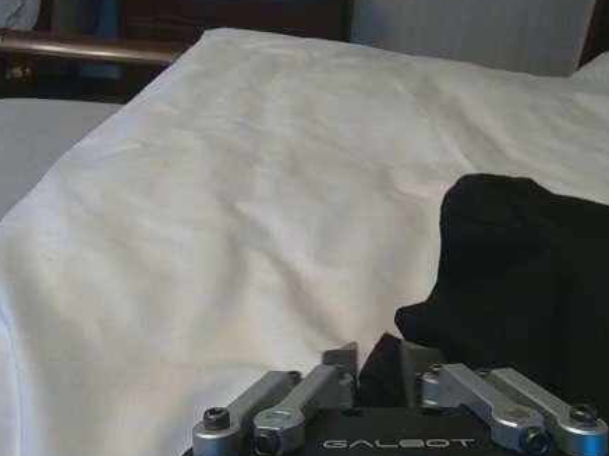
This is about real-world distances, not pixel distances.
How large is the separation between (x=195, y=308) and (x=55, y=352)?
0.248ft

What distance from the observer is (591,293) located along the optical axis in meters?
0.347

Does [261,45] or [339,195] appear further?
[261,45]

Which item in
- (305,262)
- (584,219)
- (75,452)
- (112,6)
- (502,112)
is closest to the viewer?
(75,452)

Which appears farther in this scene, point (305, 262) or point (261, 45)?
point (261, 45)

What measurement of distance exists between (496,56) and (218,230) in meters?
3.361

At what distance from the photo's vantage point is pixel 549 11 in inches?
126.89

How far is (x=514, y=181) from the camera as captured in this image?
1.516 feet

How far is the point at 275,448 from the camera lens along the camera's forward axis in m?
0.124

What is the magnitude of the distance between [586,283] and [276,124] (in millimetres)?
417

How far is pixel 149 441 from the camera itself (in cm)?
22.5

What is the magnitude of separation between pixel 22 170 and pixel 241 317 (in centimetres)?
77.5

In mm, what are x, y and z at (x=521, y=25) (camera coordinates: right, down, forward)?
(1323, -1232, 3250)

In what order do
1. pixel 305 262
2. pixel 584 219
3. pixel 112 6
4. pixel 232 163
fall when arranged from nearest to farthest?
pixel 305 262 < pixel 584 219 < pixel 232 163 < pixel 112 6

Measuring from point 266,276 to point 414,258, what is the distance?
0.353 ft

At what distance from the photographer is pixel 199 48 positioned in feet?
4.049

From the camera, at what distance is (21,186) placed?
0.885 m

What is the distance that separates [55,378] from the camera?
0.804 feet

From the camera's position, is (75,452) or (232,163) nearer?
(75,452)

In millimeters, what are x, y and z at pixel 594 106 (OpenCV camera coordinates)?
(538, -226, 978)

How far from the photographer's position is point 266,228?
40.1 centimetres

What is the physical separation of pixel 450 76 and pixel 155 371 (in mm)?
968

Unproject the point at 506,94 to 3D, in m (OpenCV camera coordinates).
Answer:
(0.362, -0.240, 0.959)
